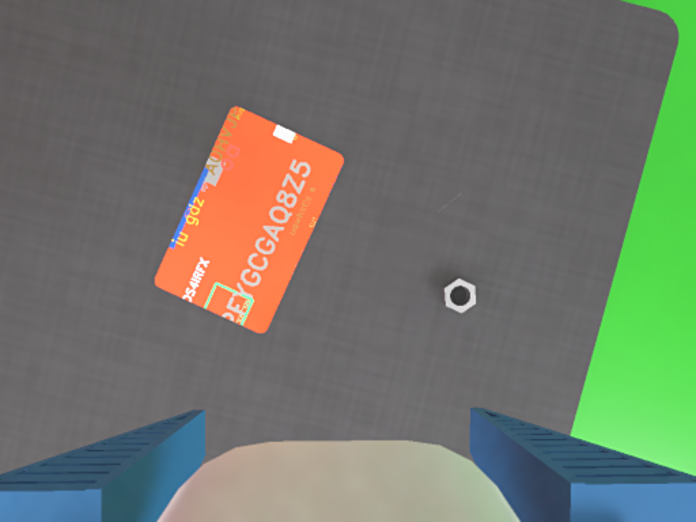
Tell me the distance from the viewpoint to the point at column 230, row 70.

19.8 cm

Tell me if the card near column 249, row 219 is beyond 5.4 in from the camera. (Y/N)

Y

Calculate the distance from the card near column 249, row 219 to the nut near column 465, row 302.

10.0 cm

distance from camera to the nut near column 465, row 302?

19.7 cm

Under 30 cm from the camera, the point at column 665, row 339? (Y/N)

Y

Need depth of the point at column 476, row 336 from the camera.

20.1 cm

